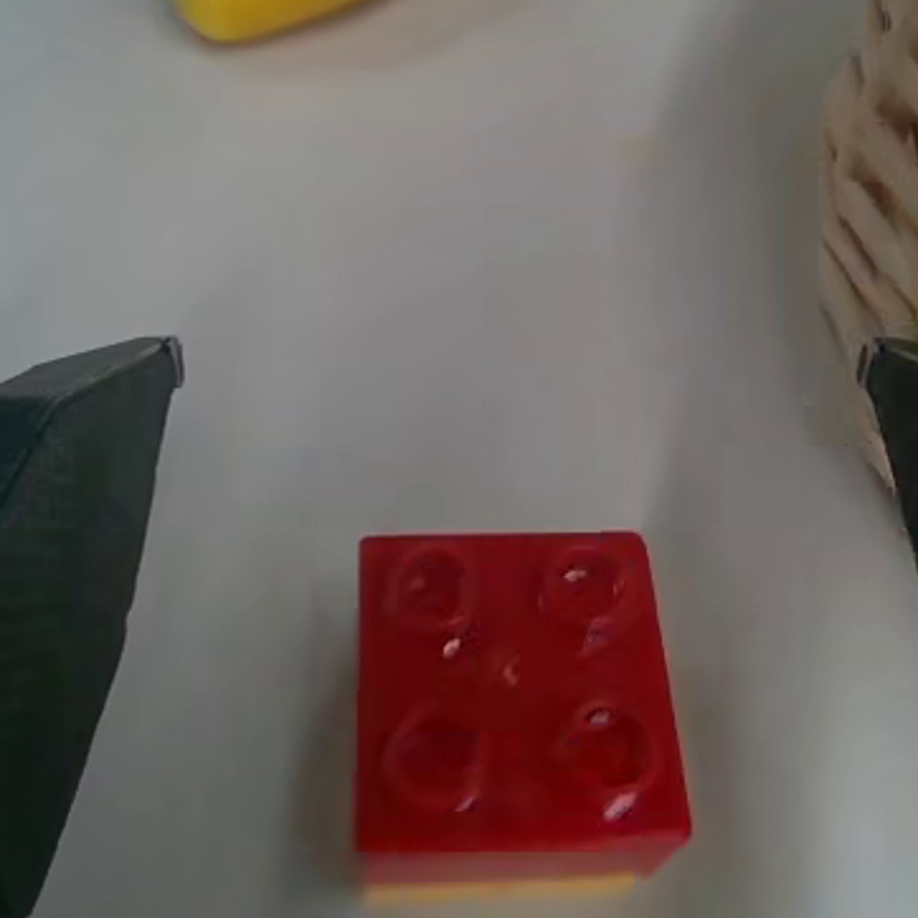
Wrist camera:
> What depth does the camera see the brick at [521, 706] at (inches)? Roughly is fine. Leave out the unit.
4
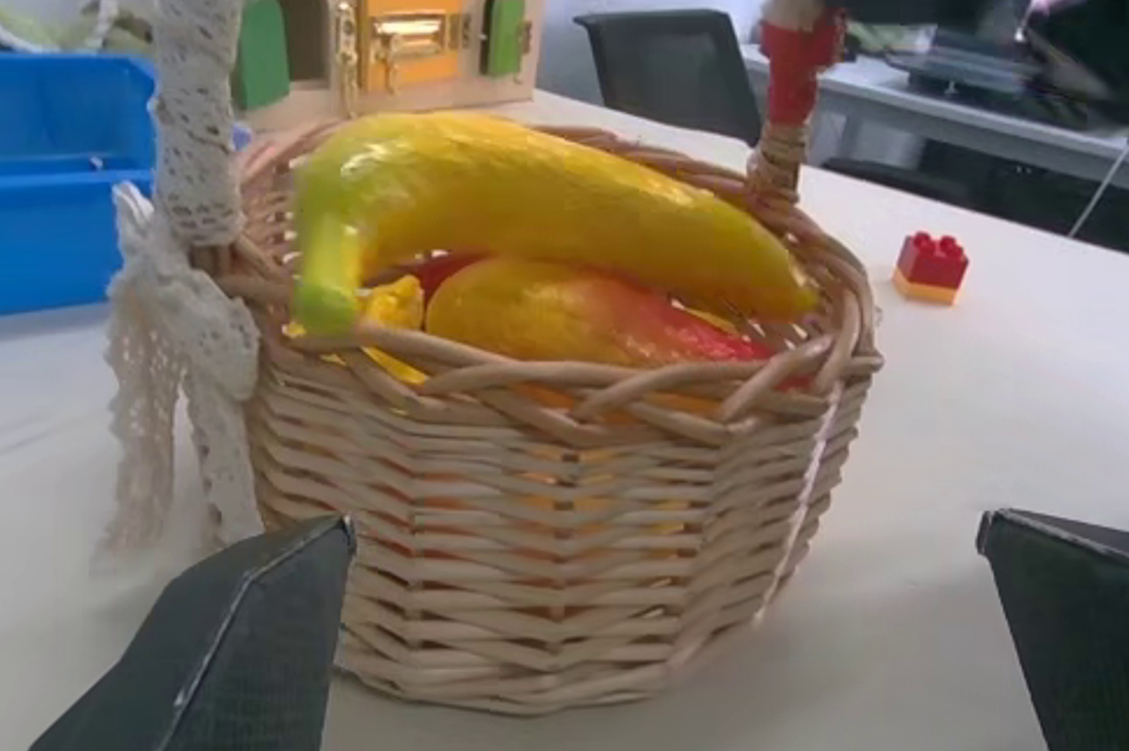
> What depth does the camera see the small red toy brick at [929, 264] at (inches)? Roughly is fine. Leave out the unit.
22
